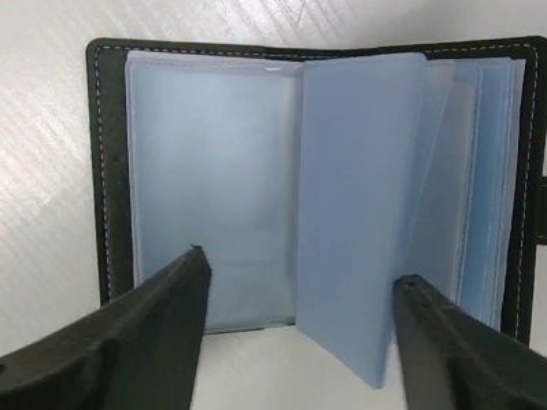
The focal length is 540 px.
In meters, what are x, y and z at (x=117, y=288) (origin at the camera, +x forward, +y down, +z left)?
(0.190, 0.029, 0.054)

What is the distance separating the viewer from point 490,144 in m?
0.153

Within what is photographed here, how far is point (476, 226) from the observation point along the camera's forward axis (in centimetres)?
15.8

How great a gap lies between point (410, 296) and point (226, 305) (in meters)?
0.088

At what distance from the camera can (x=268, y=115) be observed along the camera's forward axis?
19.4cm

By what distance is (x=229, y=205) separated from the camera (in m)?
0.192

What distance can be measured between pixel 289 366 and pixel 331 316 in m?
0.047

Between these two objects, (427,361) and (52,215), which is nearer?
(427,361)

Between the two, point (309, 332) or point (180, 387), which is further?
point (309, 332)

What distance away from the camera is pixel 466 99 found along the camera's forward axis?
0.151 meters

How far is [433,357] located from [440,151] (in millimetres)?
74

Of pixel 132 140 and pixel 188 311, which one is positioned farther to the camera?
pixel 132 140

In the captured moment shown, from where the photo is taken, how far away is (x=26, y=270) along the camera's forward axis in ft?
0.624

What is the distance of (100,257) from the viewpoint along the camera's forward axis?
0.635 ft

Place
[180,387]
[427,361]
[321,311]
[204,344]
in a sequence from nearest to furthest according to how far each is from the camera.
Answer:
[427,361]
[180,387]
[321,311]
[204,344]

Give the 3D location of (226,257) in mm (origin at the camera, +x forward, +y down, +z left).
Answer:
(192, 19, 16)

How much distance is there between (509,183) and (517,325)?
4.5 cm

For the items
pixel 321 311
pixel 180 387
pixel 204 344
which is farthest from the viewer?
pixel 204 344

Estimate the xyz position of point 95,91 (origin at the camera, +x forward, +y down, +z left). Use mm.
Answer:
(184, -38, 59)

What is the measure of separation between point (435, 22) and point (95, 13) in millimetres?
120

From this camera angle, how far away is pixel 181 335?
12.5cm

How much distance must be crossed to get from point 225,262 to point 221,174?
31mm

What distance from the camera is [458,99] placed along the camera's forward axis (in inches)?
5.90
